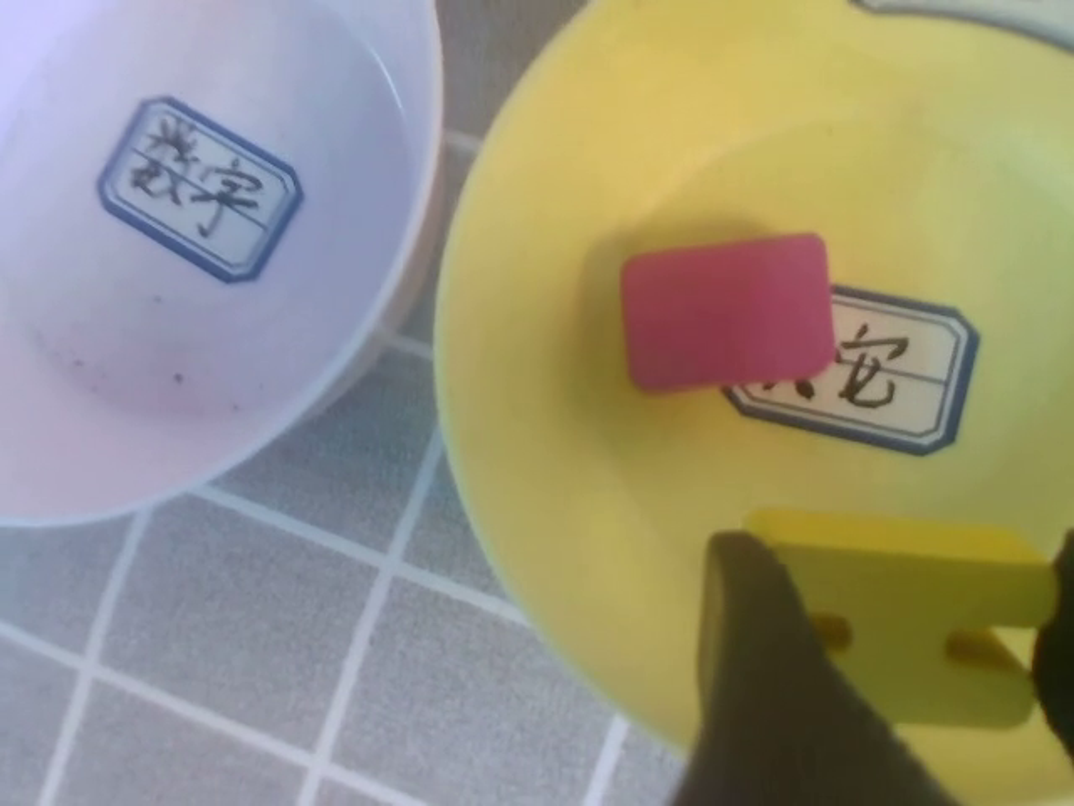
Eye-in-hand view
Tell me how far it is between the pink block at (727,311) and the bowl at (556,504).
1.7 inches
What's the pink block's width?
0.9 inches
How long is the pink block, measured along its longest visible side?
1.3 inches
